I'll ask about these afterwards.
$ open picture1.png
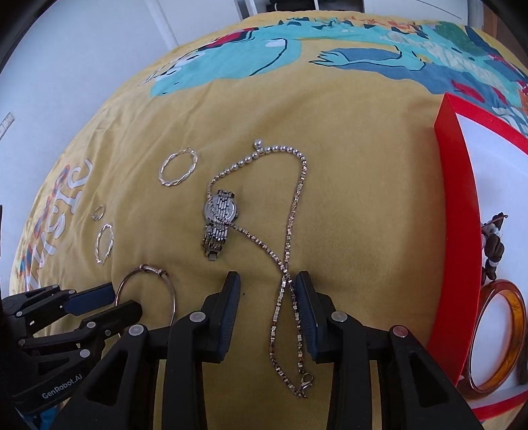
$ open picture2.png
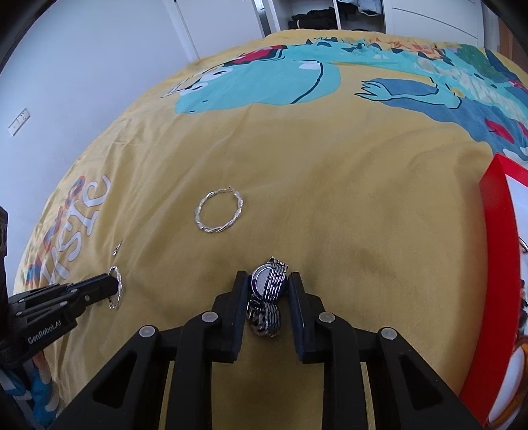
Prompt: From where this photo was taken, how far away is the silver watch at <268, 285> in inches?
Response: Approximately 4.3 in.

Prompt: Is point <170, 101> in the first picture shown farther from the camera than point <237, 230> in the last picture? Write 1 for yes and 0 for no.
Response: 1

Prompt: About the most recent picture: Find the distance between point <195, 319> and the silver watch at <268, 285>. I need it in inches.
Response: Approximately 1.9 in.

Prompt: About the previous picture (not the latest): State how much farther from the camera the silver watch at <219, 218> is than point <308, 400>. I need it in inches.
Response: Approximately 2.3 in.

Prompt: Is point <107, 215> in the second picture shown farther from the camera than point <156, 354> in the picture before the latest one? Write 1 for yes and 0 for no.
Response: 1

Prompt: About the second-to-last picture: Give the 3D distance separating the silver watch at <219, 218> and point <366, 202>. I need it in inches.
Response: Approximately 3.6 in.

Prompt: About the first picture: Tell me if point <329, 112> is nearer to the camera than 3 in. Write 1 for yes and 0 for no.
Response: 0

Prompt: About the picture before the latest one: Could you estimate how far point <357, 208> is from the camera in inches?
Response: Approximately 4.3 in.

